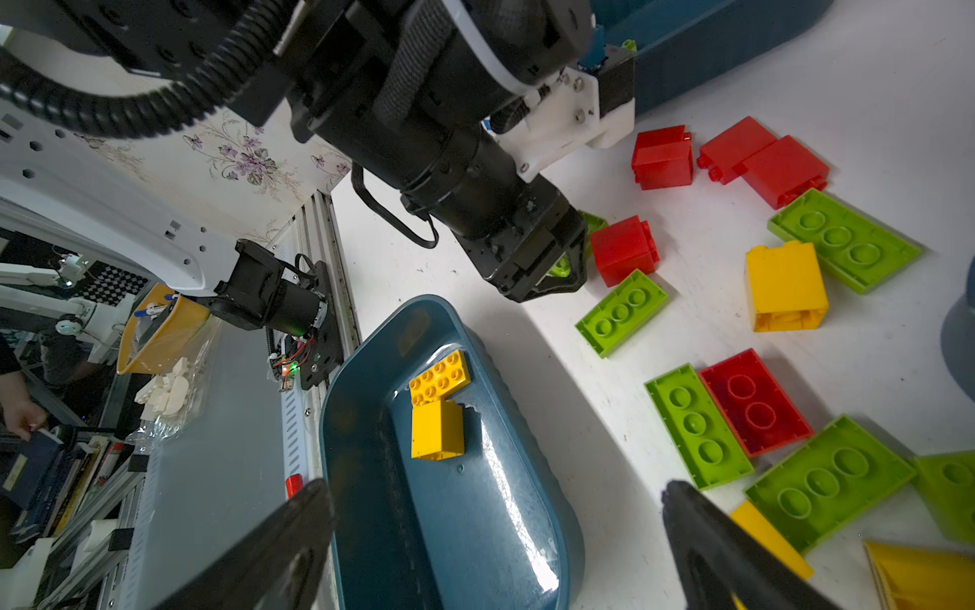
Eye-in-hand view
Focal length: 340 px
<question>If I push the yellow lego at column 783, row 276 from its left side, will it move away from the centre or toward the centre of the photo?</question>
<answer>away from the centre</answer>
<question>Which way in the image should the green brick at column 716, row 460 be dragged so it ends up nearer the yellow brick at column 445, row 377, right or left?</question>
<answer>left</answer>
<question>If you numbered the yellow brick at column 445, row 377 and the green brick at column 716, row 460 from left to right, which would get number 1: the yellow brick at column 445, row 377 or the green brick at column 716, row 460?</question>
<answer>the yellow brick</answer>
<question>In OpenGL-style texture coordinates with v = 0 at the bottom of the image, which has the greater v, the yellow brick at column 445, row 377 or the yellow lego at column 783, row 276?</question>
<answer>the yellow lego</answer>
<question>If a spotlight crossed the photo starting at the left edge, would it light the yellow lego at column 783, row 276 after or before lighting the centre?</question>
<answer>after</answer>
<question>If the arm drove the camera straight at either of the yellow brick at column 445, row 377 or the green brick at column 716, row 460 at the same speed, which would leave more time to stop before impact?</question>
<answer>the yellow brick</answer>
